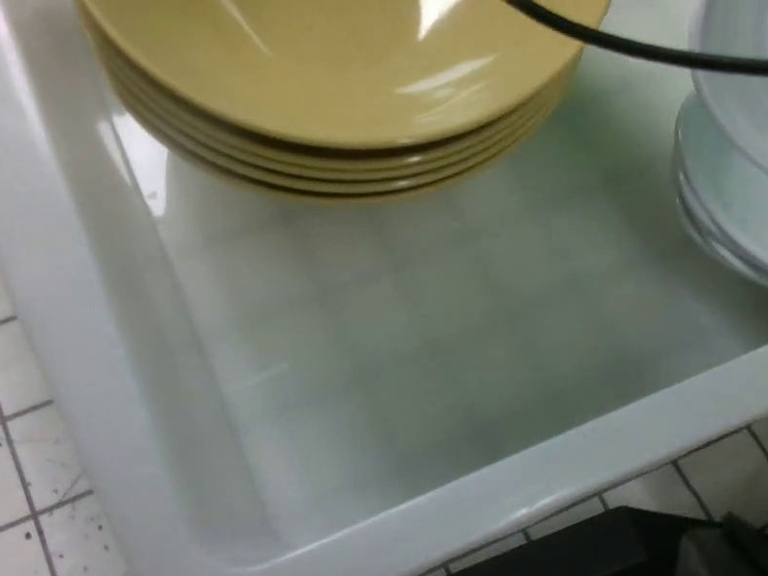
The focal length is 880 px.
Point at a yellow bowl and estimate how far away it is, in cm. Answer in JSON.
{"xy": [328, 74], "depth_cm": 39.1}
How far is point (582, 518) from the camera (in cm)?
40.3
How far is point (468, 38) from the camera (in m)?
0.379
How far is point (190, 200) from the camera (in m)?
0.443
